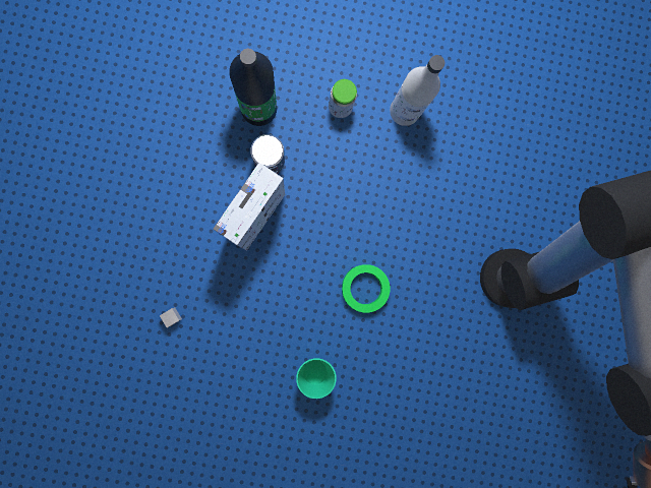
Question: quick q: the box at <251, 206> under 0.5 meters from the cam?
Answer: no

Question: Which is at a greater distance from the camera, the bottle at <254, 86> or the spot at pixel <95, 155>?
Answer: the spot at pixel <95, 155>

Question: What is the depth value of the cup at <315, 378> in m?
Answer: 1.28 meters

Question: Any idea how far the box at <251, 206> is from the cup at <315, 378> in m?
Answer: 0.46 meters

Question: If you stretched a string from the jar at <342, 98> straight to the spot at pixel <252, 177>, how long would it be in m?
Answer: 0.30 meters

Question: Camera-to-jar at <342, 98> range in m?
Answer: 1.21 meters

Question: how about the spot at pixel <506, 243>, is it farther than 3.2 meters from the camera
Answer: no

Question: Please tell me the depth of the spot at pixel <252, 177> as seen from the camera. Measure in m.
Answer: 1.08 meters

